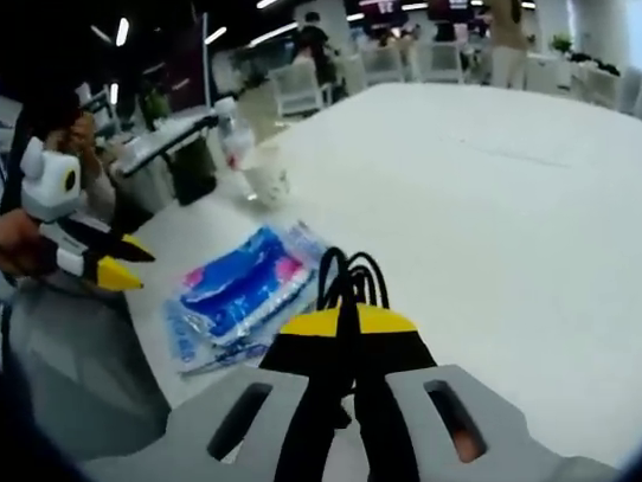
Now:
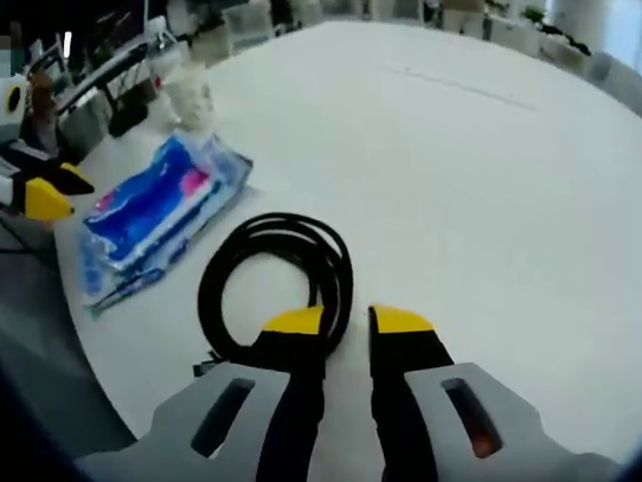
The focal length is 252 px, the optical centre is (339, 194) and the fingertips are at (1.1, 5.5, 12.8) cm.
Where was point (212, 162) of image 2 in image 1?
[305, 252]
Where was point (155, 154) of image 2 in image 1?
[248, 242]
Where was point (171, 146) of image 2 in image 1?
[265, 236]
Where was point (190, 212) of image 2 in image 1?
[289, 297]
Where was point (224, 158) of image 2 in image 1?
[316, 247]
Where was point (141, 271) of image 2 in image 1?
[243, 346]
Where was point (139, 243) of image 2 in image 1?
[239, 322]
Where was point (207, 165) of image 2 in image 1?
[301, 254]
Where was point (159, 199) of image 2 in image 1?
[254, 282]
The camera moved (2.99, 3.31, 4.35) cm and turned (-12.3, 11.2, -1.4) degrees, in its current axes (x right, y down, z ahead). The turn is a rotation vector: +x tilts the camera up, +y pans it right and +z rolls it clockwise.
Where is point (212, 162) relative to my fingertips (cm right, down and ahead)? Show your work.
In image 1: (305, 252)
Lens distortion: too large to triangulate
Depth by eye ≈ 21.4 cm
Right of the camera ≈ -12.0 cm
Down from the camera ≈ -3.0 cm
Offset = (right, down, depth) − fingertips = (-12.0, -3.0, 21.4) − (1.1, 5.5, 12.8) = (-13.1, -8.5, 8.6) cm
Between the fingers? no
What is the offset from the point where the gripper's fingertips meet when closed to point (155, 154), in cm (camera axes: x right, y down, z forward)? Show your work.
In image 1: (248, 242)
Lens distortion: too large to triangulate
Depth by eye ≈ 18.5 cm
Right of the camera ≈ -17.0 cm
Down from the camera ≈ -3.7 cm
Offset = (right, down, depth) − fingertips = (-17.0, -3.7, 18.5) − (1.1, 5.5, 12.8) = (-18.1, -9.2, 5.7) cm
Between the fingers? no
